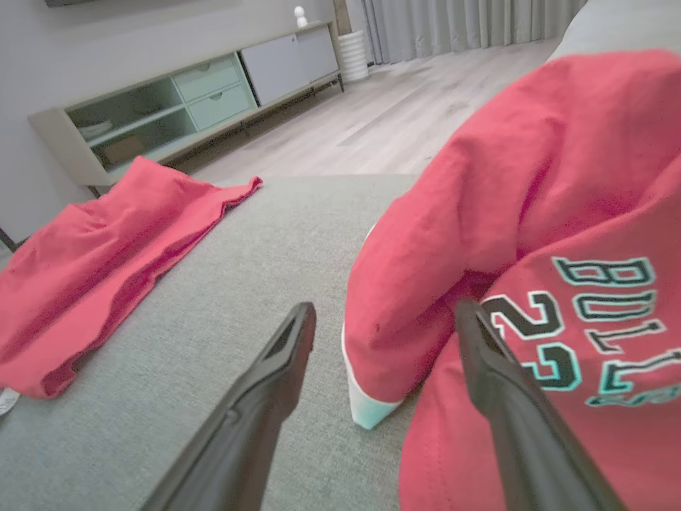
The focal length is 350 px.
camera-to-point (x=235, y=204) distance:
434 millimetres
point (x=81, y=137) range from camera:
1682 millimetres
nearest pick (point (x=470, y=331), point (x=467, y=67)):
point (x=470, y=331)
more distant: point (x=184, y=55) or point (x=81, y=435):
point (x=184, y=55)
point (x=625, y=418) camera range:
95 millimetres
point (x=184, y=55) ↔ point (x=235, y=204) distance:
2319 millimetres
